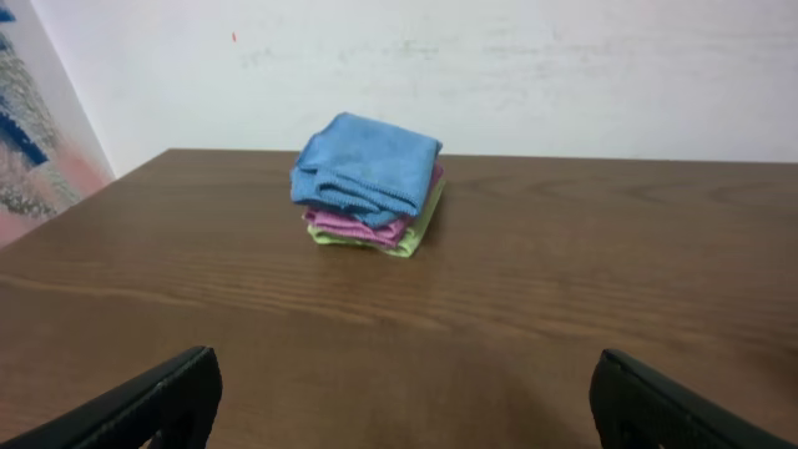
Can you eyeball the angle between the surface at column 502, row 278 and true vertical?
About 90°.
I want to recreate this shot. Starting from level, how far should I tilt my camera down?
About 32°.
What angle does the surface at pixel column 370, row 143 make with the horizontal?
About 18°.
